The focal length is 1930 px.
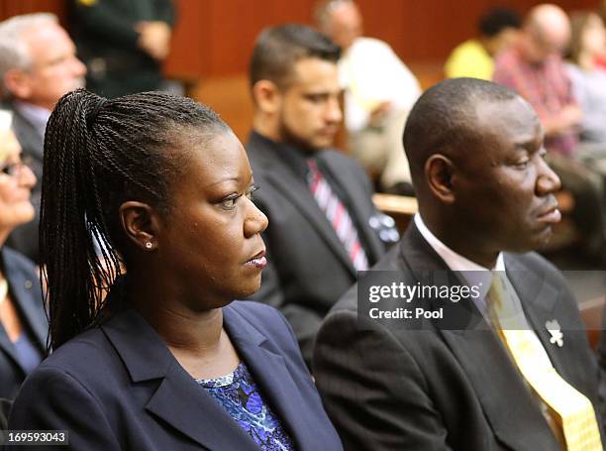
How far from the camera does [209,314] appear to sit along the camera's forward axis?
3182 millimetres

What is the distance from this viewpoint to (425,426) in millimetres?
3682

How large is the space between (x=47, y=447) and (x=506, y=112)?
1.62 meters

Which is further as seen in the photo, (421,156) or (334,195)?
(334,195)

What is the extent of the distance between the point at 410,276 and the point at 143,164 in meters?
1.20

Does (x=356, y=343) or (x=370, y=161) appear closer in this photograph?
(x=356, y=343)

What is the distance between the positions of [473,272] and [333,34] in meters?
8.17

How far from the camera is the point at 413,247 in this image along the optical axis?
415 centimetres

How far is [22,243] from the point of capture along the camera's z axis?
6.14 m

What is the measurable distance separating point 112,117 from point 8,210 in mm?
2167

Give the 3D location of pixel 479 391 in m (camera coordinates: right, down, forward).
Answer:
(0.35, 0.33, 3.81)

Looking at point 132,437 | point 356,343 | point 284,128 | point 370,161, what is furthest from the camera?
point 370,161

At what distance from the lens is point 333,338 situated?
12.9 ft

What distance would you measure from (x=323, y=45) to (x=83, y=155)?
3696 millimetres

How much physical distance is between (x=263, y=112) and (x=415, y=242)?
256cm

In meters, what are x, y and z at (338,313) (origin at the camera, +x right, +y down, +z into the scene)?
(0.07, 0.18, 3.89)

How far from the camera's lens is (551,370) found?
4.11 m

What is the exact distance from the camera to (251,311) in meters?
3.62

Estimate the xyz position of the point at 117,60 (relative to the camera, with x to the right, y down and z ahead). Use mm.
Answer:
(-1005, -889, 10453)

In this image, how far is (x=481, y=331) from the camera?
3.98m

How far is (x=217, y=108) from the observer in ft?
40.1

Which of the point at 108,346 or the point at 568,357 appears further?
the point at 568,357

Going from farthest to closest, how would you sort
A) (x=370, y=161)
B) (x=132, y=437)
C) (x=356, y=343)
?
(x=370, y=161) > (x=356, y=343) > (x=132, y=437)
